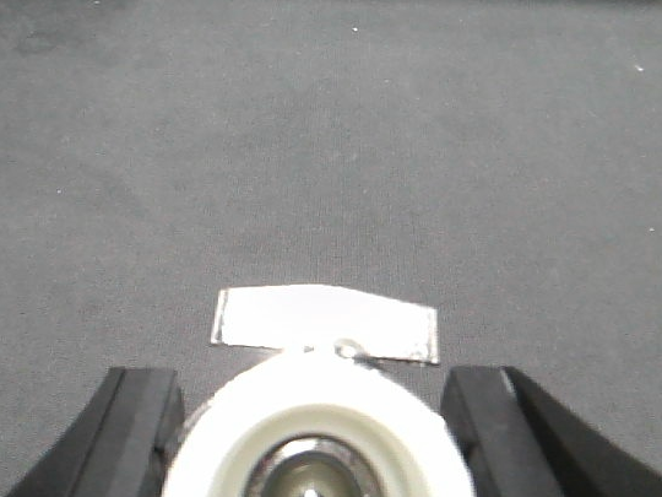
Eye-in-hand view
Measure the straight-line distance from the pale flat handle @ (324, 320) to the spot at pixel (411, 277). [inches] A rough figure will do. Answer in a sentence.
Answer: Measured point to point, the pale flat handle @ (324, 320) and the spot at pixel (411, 277) are 12 in apart.
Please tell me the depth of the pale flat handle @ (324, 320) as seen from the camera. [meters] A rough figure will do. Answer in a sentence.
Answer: The pale flat handle @ (324, 320) is at a depth of 0.12 m.
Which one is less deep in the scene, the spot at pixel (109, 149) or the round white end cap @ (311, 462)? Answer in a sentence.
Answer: Comparing the spot at pixel (109, 149) and the round white end cap @ (311, 462), the smaller distance from the camera belongs to the round white end cap @ (311, 462).
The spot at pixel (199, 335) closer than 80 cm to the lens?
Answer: Yes
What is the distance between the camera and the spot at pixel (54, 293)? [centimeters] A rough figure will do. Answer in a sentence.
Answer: The estimated depth of the spot at pixel (54, 293) from the camera is 40 cm.
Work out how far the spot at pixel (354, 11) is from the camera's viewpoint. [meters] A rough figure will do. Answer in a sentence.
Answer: From the lens, the spot at pixel (354, 11) is about 0.68 m away.
